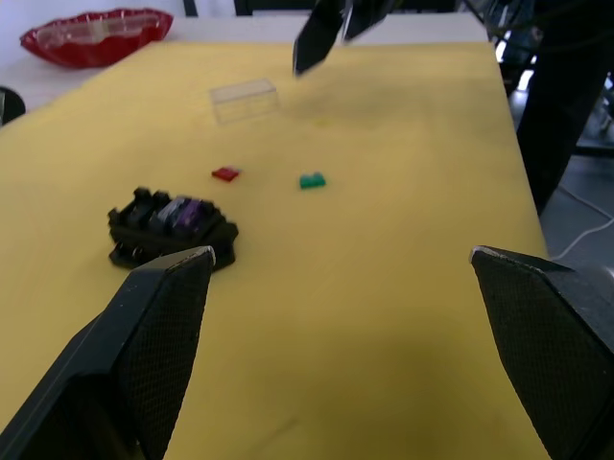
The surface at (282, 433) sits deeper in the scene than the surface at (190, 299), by five centimetres.
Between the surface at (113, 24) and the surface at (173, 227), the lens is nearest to the surface at (173, 227).
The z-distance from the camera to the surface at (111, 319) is six centimetres.
